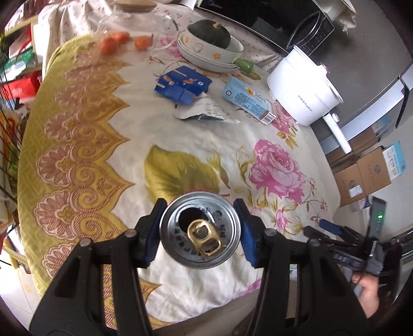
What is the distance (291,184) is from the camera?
11.17 inches

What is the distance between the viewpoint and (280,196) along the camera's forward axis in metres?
0.257

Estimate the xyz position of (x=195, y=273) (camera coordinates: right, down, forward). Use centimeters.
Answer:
(-0.5, 12.9, 15.3)

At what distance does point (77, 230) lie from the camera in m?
0.120

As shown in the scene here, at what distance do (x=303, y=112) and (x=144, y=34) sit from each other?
465 millimetres

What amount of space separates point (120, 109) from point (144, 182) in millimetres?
115

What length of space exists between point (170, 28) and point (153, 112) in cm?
32.0

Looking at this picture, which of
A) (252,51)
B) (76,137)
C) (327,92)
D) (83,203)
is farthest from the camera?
(252,51)

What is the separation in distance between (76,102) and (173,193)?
7.86 inches

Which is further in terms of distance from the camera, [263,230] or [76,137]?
[76,137]

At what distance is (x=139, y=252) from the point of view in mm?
64

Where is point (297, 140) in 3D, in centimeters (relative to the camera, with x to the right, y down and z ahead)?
(27.3, -6.2, 37.9)

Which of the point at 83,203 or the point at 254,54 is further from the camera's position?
the point at 254,54

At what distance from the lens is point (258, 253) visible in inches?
2.55

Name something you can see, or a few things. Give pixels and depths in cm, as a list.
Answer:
- opened drink can (204, 233): 8.6 cm
- dark squash (210, 34): 25.3 cm
- flowered tablecloth (103, 145): 17.2 cm
- light-blue carton (248, 101): 28.7 cm
- blue wrapper (183, 84): 23.4 cm
- torn white packet (204, 111): 24.3 cm

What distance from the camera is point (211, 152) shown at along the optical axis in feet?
0.778

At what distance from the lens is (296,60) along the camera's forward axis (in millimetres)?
306

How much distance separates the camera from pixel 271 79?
40.9 cm
